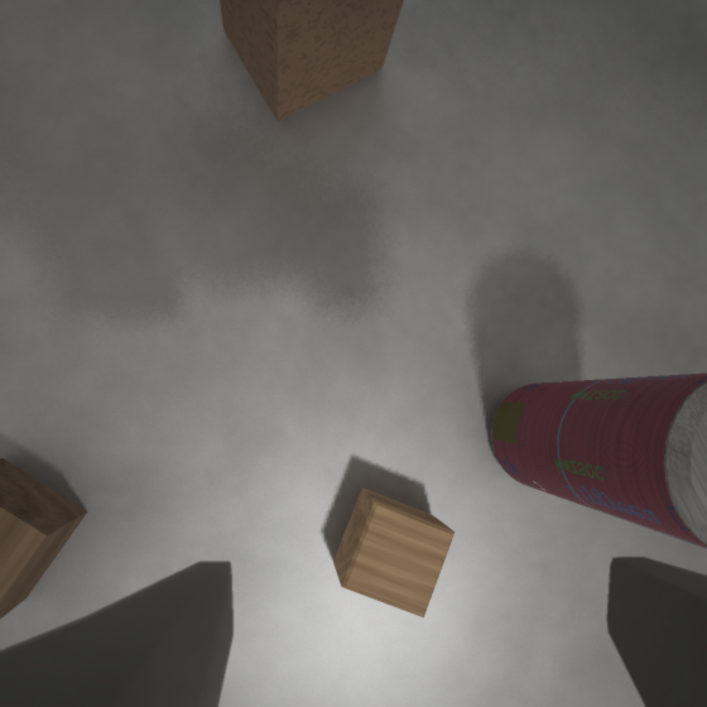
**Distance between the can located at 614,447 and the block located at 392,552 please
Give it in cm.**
10.2

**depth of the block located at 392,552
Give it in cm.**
23.0

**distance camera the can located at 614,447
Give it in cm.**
17.4

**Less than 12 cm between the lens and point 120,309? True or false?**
false

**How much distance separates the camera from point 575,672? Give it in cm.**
27.5

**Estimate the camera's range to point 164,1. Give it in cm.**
27.5

